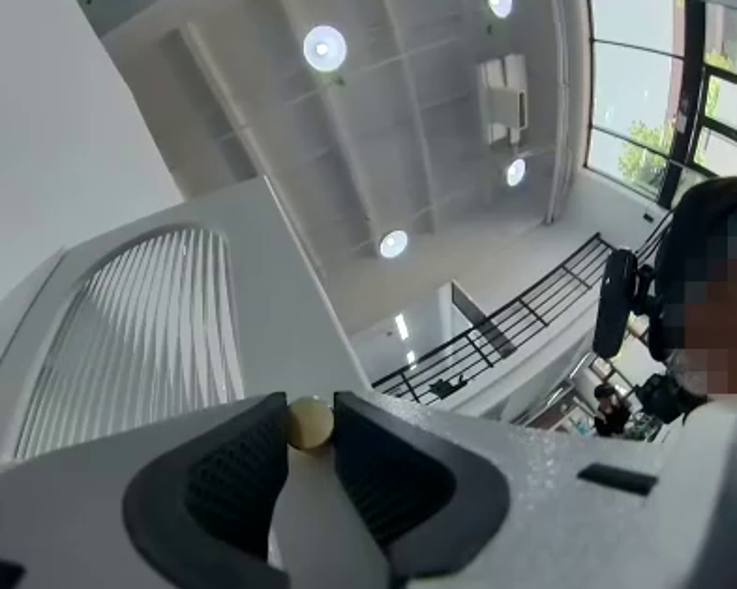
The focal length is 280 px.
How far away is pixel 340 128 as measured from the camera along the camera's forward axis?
4.073 m

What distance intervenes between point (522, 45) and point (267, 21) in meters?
4.334

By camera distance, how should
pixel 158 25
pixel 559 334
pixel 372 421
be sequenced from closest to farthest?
pixel 372 421 → pixel 158 25 → pixel 559 334

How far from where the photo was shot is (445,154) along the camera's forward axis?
5.131m

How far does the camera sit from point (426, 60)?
3.811 m

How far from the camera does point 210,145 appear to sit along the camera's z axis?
11.295 feet

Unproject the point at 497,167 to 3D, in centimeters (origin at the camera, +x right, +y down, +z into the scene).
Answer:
(296.2, -269.6, 582.5)

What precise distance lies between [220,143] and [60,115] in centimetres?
366.7

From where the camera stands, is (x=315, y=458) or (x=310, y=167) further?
(x=310, y=167)

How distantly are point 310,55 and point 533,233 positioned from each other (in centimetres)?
589.0

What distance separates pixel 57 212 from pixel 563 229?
7644 millimetres

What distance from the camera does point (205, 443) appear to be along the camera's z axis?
0.067 m

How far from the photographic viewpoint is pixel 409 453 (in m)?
0.075

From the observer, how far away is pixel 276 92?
3.368 m

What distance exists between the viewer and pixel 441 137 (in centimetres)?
485.4

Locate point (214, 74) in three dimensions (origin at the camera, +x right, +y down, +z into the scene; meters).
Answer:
(-2.024, -3.073, 2.821)

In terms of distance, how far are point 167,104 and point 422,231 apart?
542.0cm

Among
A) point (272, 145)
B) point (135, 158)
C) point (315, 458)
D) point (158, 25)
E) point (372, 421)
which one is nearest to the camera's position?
point (372, 421)

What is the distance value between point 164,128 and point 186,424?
15.525 ft

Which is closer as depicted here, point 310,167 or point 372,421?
point 372,421

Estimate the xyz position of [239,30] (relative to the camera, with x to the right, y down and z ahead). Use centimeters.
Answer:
(-160.1, -360.1, 259.1)

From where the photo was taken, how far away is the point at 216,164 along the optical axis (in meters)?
3.664

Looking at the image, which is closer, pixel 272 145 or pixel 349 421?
pixel 349 421
